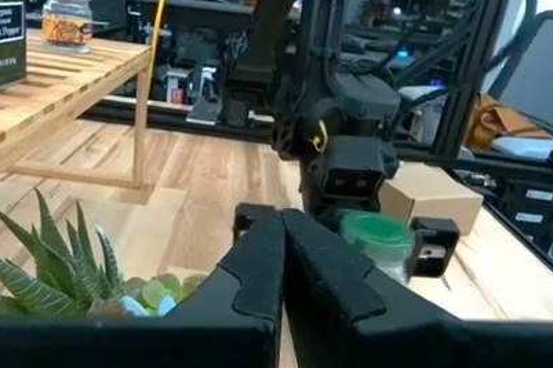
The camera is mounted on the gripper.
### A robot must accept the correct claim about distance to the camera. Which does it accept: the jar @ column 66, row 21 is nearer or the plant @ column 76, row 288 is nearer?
the plant is nearer

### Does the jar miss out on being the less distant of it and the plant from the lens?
yes

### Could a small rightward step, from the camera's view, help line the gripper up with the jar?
no

